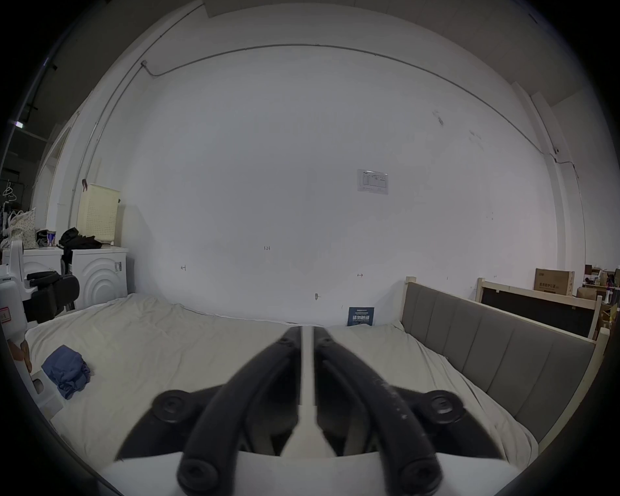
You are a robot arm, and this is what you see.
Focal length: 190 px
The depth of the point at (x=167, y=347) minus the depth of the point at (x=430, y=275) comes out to -63 centimetres.
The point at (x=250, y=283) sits 116 centimetres from the camera.
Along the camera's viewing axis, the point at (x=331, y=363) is 7 centimetres out.
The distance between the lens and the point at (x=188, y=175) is 116 centimetres.
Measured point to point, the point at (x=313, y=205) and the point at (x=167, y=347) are 112 centimetres apart.
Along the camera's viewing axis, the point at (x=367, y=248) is 118 centimetres out.
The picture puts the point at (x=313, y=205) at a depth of 118 centimetres.
